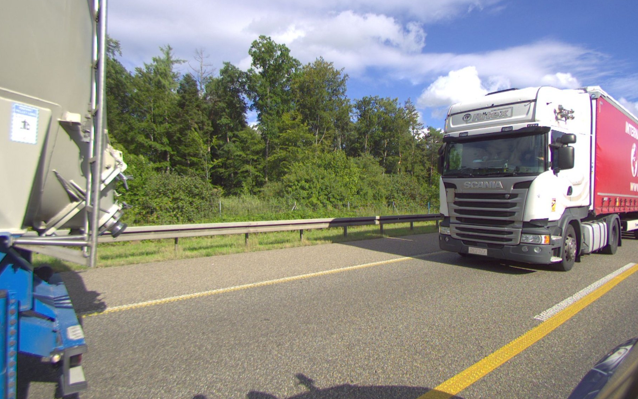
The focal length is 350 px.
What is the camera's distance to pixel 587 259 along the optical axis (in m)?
8.47

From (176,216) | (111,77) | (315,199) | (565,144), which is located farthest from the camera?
(315,199)

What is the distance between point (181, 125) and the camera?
58232 millimetres

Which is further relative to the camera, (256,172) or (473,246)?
(256,172)

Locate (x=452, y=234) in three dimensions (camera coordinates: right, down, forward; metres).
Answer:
(3.02, 0.76, 7.96)

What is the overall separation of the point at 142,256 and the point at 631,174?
1358 centimetres

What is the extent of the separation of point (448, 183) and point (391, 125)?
72837 millimetres

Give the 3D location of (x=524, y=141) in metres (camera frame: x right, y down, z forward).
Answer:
(5.08, -1.37, 8.62)

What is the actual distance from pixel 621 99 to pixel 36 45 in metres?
12.3

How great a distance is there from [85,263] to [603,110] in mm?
12164

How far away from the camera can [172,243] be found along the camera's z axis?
1091 centimetres

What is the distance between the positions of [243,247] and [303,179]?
48.1 ft

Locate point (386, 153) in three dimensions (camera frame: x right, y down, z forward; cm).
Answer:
(1474, -955, 7628)

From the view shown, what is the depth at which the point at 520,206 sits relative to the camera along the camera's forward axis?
675 centimetres

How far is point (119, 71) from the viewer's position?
243 centimetres

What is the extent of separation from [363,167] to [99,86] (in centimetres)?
2665

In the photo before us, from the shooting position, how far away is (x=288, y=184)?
23.8m

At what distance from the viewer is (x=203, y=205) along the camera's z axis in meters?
17.5

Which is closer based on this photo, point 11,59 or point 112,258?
point 11,59

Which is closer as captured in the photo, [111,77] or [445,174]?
[111,77]

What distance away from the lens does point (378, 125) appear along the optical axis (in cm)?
7350

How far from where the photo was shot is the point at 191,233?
8884mm

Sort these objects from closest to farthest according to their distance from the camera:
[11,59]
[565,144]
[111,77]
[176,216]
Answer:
[11,59]
[111,77]
[565,144]
[176,216]
